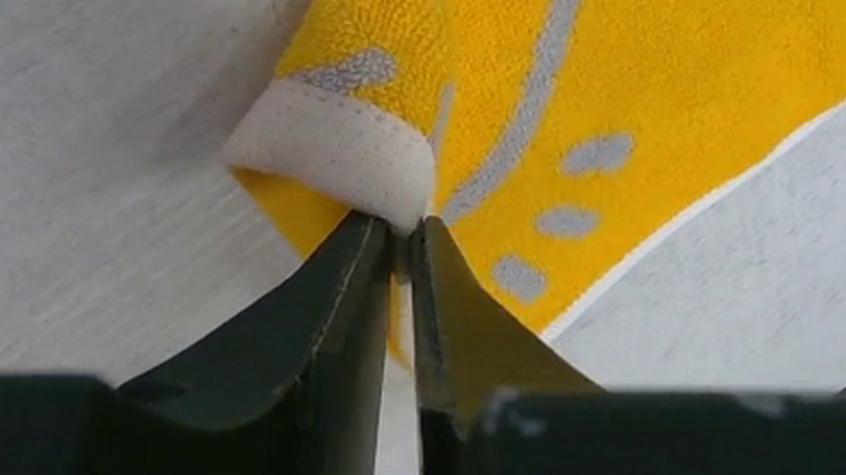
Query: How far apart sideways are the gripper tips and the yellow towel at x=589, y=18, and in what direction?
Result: right: 3.8 centimeters
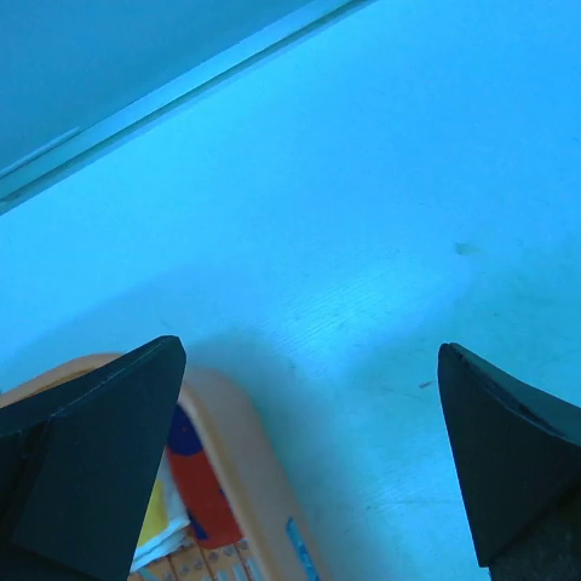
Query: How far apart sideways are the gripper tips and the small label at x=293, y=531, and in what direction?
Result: left: 1.9 centimeters
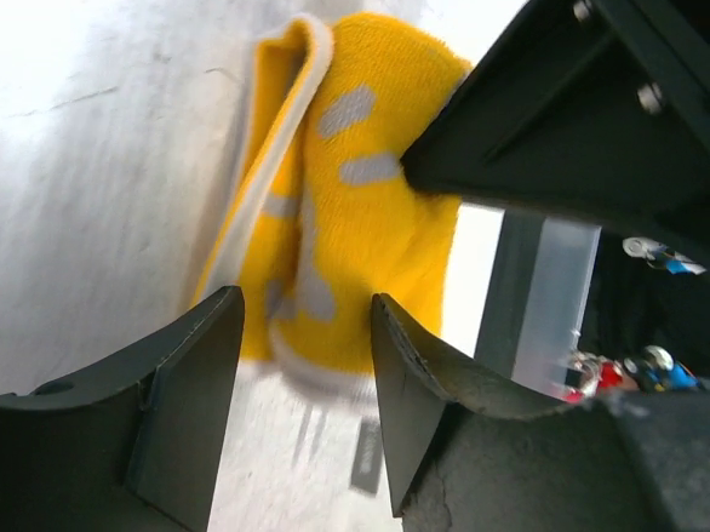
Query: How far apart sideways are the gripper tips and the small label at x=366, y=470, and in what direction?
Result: right: 3.1 centimeters
